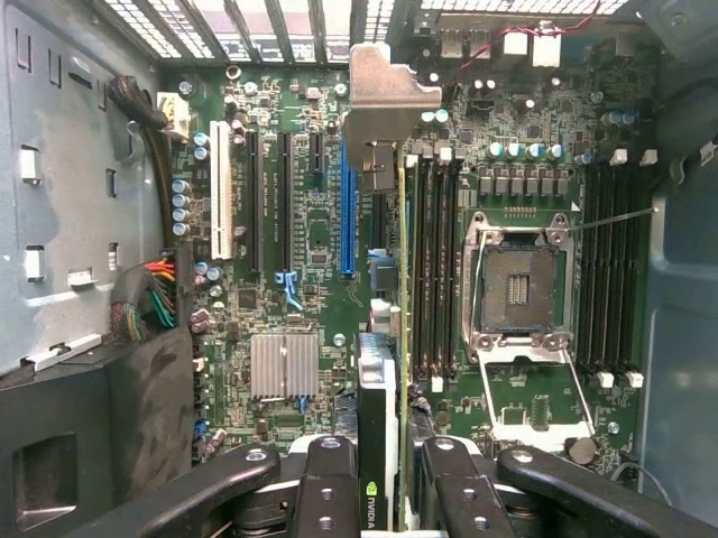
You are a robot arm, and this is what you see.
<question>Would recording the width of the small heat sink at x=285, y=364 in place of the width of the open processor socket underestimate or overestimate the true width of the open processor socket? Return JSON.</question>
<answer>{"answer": "underestimate"}</answer>
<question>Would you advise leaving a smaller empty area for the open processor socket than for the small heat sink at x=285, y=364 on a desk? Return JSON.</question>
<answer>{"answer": "no"}</answer>
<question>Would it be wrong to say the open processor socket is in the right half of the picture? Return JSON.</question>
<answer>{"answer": "no"}</answer>
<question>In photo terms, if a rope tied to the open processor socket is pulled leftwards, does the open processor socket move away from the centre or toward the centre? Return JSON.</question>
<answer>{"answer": "toward the centre"}</answer>
